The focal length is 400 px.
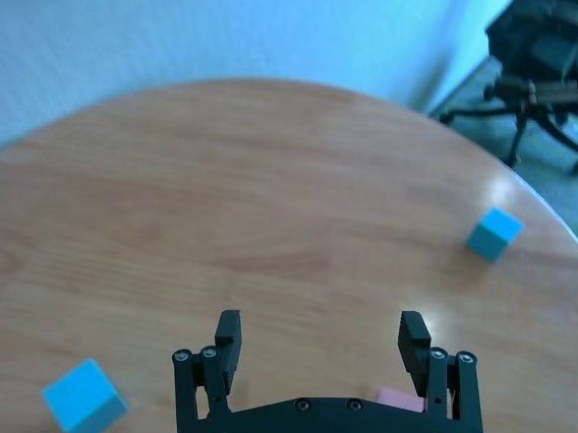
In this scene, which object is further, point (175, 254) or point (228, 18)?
point (228, 18)

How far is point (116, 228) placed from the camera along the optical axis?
0.350 m

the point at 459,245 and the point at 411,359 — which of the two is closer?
the point at 411,359

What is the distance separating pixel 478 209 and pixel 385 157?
0.364 ft

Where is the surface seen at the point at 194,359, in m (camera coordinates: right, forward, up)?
(-0.034, 0.145, -0.052)

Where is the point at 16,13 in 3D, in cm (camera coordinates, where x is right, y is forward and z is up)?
(-25.0, 37.0, 18.6)

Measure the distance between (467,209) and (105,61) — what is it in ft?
1.408

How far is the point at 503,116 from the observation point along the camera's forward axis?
1901 millimetres

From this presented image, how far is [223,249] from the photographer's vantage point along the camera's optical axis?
34.0cm

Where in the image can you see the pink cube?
(397,396)

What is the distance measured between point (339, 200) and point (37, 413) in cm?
28.4

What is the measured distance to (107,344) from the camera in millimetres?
280

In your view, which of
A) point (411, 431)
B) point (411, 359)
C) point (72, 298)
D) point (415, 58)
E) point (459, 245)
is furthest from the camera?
point (415, 58)

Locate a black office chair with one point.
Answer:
(544, 65)

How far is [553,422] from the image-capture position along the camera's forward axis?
25.8 centimetres

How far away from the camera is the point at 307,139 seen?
448mm

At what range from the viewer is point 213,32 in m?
0.569

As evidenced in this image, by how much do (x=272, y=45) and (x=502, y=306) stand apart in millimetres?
560

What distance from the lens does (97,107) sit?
469mm
